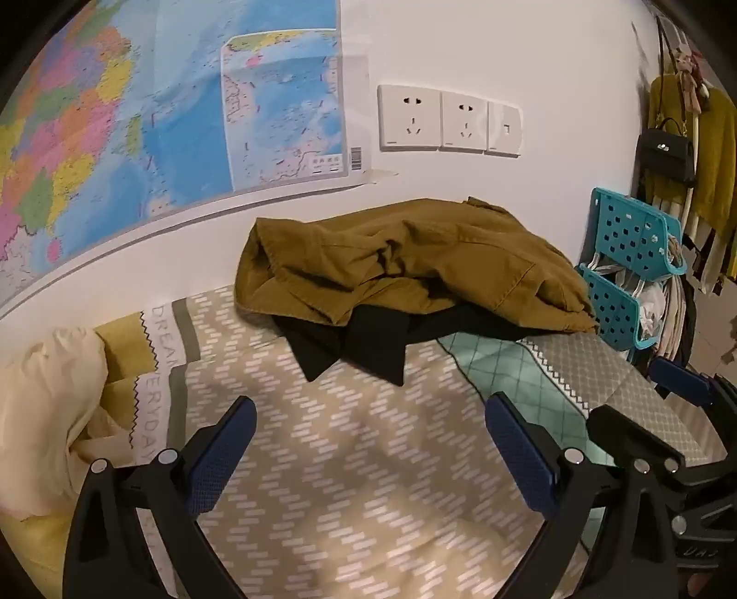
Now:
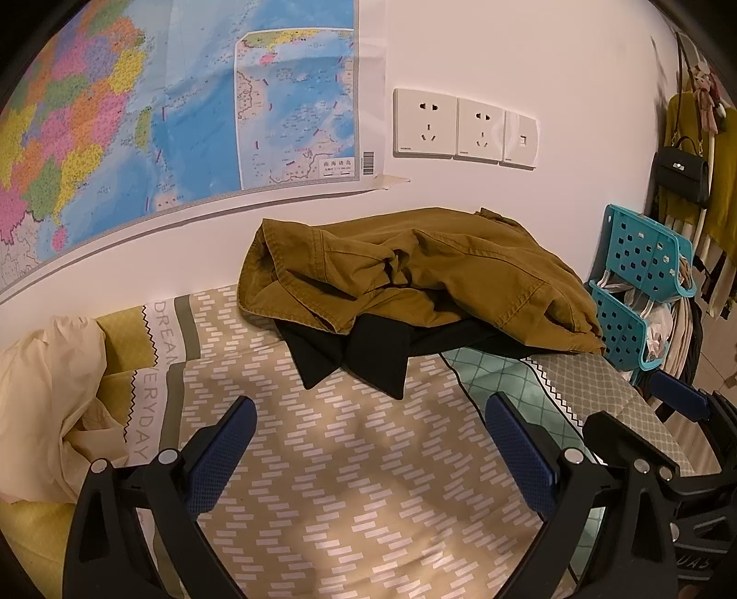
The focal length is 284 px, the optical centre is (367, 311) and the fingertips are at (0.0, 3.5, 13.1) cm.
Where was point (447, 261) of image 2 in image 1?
[438, 249]
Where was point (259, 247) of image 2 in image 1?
[253, 246]
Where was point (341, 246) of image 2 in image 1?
[335, 239]
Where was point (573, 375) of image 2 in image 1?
[569, 354]
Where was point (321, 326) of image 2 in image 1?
[319, 319]
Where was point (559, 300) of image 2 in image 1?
[550, 281]
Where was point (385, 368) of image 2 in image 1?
[385, 357]
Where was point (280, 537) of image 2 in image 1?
[294, 529]
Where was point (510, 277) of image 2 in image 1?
[501, 261]
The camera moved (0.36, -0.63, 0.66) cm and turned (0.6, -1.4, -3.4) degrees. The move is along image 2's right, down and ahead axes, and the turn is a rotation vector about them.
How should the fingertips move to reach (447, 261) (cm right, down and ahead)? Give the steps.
In image 1: (438, 249)
Lens distortion: small
Corrected for the turn = (438, 249) rotated by (-0.6, 1.4, 3.4) degrees = (449, 256)
Parallax in y = 256 - 261 = -5 px, too small to triangulate
Estimated depth ≈ 28.4 cm
Right of the camera ≈ 8.3 cm
Down from the camera ≈ -5.2 cm
From the fingertips = (right, down, depth) - fingertips = (8.3, -5.2, 28.4) - (0.0, 3.5, 13.1) = (8.3, -8.7, 15.3) cm
If I closed now, would that point be between the fingertips? no
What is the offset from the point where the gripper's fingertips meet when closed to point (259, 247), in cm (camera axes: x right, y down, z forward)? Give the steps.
In image 1: (253, 246)
Lens distortion: small
Corrected for the turn = (253, 246) rotated by (-0.6, 1.4, 3.4) degrees = (265, 243)
Parallax in x = 265 - 259 = 6 px, too small to triangulate
Estimated depth ≈ 30.6 cm
Right of the camera ≈ -12.5 cm
Down from the camera ≈ -7.4 cm
From the fingertips = (right, down, depth) - fingertips = (-12.5, -7.4, 30.6) - (0.0, 3.5, 13.1) = (-12.5, -10.9, 17.5) cm
If I closed now, would that point be between the fingertips? no
